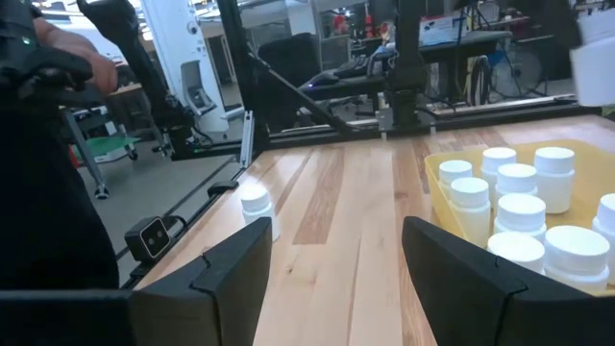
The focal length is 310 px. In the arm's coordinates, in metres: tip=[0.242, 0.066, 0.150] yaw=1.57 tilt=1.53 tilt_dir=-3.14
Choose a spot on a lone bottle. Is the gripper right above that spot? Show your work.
Lone bottle: at (256, 205)
Spot straight below the gripper: below the image
Offset right in the image: about -0.096 m
Offset up in the image: about 0.255 m
Image right, in the arm's axes = (cos(yaw), sin(yaw)) = (cos(1.57), sin(1.57)) = (0.001, 1.000)
Image up, in the arm's axes = (-sin(yaw), cos(yaw)) = (-1.000, 0.001)
Move = offset right * image right + offset up * image up = -0.096 * (0.001, 1.000) + 0.255 * (-1.000, 0.001) = (-0.255, -0.096) m
New position = tip + move = (0.242, 0.066) + (-0.255, -0.096) = (-0.013, -0.030) m
Length of the move = sqrt((-0.255)^2 + (-0.096)^2) = 0.272 m
Lined up (within 0.02 m)? 0.272 >= 0.02, so no
